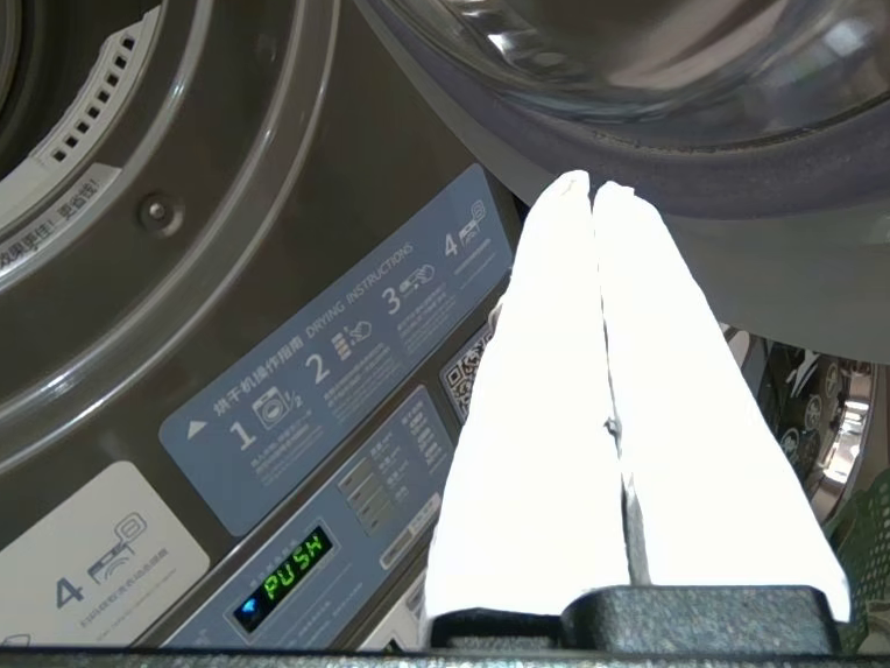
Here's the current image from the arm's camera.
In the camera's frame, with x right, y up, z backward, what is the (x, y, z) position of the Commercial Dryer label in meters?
(-0.147, -0.098, -0.457)
